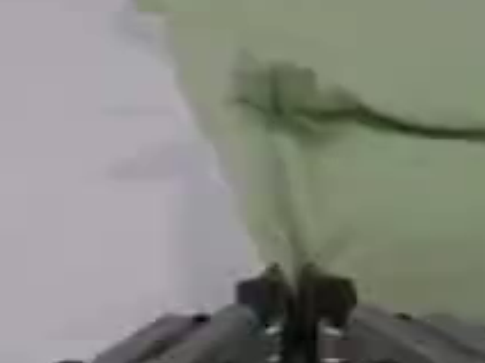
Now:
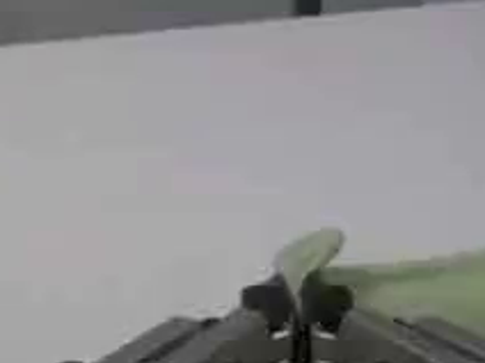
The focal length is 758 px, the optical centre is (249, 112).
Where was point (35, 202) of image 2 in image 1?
out of view
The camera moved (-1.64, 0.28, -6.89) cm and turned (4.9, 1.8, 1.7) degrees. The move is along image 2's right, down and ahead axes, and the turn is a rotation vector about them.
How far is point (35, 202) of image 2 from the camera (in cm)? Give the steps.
Match in image 1: out of view, so can't triangulate
Estimated depth ≈ 36.2 cm
